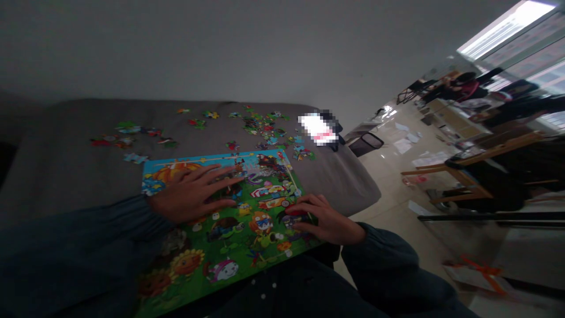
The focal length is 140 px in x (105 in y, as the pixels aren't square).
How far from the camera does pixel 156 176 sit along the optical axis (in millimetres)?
272

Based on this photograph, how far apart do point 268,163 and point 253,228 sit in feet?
0.616

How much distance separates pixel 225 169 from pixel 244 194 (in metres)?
0.080

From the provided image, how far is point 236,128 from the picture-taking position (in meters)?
0.396

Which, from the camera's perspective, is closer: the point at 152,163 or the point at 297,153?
the point at 152,163

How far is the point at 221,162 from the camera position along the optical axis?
0.327 meters

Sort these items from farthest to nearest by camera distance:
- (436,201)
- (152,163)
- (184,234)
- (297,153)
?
1. (436,201)
2. (297,153)
3. (152,163)
4. (184,234)

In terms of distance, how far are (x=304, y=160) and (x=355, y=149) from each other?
1.187 metres

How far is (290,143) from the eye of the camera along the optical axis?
16.66 inches

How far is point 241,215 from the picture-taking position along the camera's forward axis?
0.898 feet

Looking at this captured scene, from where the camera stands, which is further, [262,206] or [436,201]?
[436,201]

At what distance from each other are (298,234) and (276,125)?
1.250ft

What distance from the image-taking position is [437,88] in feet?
11.999

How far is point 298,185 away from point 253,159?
0.143 meters

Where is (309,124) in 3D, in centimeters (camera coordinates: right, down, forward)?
(8.2, -16.5, 49.9)

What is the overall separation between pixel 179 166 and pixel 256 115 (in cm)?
28.3

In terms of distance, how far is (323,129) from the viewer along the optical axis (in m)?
0.506

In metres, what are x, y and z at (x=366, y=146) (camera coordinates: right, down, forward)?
(0.737, -0.162, 1.314)

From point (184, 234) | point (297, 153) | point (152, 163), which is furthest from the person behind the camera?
point (297, 153)

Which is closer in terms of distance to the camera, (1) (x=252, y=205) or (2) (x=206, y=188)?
(2) (x=206, y=188)

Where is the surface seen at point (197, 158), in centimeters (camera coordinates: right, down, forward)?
(-20.0, -0.4, 31.6)

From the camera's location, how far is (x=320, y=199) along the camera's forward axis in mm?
301

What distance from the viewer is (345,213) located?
33.9 centimetres
